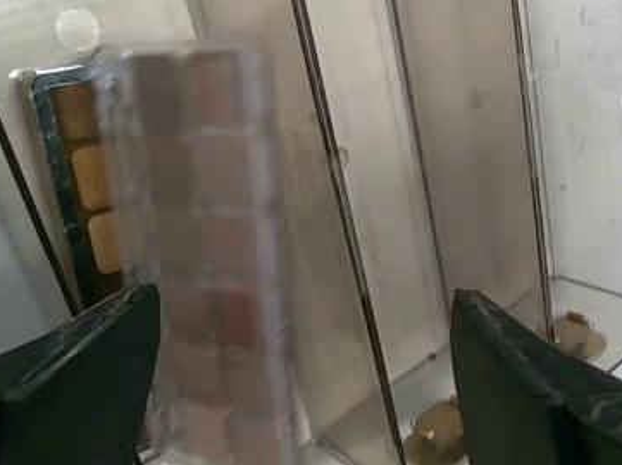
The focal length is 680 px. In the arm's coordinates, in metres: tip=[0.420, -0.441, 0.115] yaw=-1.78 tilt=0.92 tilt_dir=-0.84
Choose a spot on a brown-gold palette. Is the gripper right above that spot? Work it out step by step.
Brown-gold palette: at (73, 174)
Going straight down, the gripper lands at: (189, 254)
Error right in the picture ≈ -0.022 m
Error up in the picture ≈ 0.022 m
Picture right, in the arm's axes = (cos(yaw), sin(yaw)) = (cos(-1.78), sin(-1.78)) = (-0.208, -0.978)
Picture up, in the arm's axes = (-sin(yaw), cos(yaw)) = (0.978, -0.208)
Move = error right × picture right + error up × picture up = -0.022 × (-0.208, -0.978) + 0.022 × (0.978, -0.208) = (0.026, 0.017) m
Target = tip + move = (0.420, -0.441) + (0.026, 0.017) = (0.446, -0.424) m
Length of the move = √(0.026² + 0.017²) = 0.031 m
Lined up (within 0.02 m)? 0.031 ≥ 0.02, so no
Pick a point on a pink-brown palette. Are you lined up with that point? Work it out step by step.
Pink-brown palette: at (211, 272)
Going straight down, the gripper lands at: (189, 254)
Error right in the picture ≈ 0.005 m
Error up in the picture ≈ -0.005 m
Picture right, in the arm's axes = (cos(yaw), sin(yaw)) = (cos(-1.78), sin(-1.78)) = (-0.208, -0.978)
Picture up, in the arm's axes = (-sin(yaw), cos(yaw)) = (0.978, -0.208)
Move = error right × picture right + error up × picture up = 0.005 × (-0.208, -0.978) + (-0.005) × (0.978, -0.208) = (-0.006, -0.004) m
Target = tip + move = (0.420, -0.441) + (-0.006, -0.004) = (0.414, -0.445) m
Length of the move = √((-0.006)² + (-0.004)²) = 0.007 m
Lined up (within 0.02 m)? 0.007 < 0.02, so yes
